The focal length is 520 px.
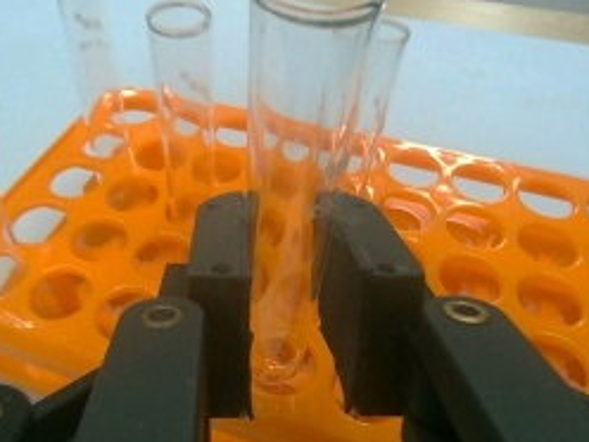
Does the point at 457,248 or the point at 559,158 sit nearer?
the point at 457,248

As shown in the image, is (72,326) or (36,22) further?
(36,22)

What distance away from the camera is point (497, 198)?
0.194m

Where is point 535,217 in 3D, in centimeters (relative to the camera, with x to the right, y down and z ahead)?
(7.9, -0.1, 17.8)

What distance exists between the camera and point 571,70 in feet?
1.128

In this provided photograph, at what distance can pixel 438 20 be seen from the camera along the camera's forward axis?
42.7 centimetres

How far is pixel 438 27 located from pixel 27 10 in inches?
11.72

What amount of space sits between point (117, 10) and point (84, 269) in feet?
0.952

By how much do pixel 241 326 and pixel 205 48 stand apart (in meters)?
0.077

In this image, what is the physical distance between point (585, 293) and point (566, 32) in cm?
34.1

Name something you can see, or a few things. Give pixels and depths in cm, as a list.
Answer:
- orange rack [573,253]: 17.0 cm

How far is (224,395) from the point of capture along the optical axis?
0.263ft

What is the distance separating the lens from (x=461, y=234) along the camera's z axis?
17.8cm

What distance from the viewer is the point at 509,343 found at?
0.226 feet

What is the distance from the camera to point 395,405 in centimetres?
8.4

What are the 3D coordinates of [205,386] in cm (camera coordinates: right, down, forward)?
(-1.1, 2.0, 6.2)

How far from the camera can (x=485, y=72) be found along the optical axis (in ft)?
1.107

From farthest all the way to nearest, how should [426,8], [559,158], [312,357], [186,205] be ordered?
[426,8] > [559,158] > [186,205] > [312,357]
